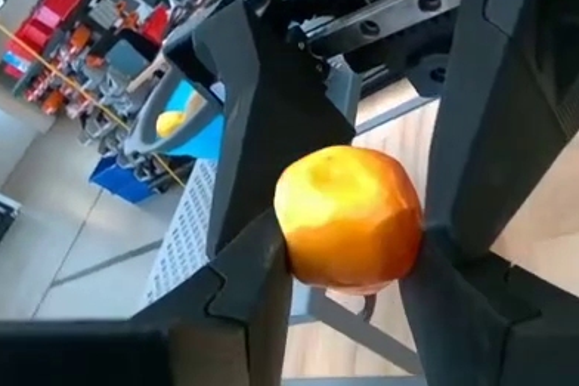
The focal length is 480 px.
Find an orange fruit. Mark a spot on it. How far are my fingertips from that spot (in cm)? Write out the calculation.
Where the fingertips would meet: pixel (346, 232), depth ≈ 11.0 cm
Orange fruit: pixel (346, 216), depth ≈ 8.5 cm
Forward = object depth − fingertip depth = 8.5 − 11.0 = -2.5 cm
Right of the fingertips ≈ -0.2 cm
Down from the fingertips ≈ -0.7 cm
Straight-line distance = √(forward² + right² + down²) = √((-2.5)² + (-0.2)² + (-0.7)²) = 2.6 cm
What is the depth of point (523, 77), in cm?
8.6
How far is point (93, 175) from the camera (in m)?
3.659
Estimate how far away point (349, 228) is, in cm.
8.5
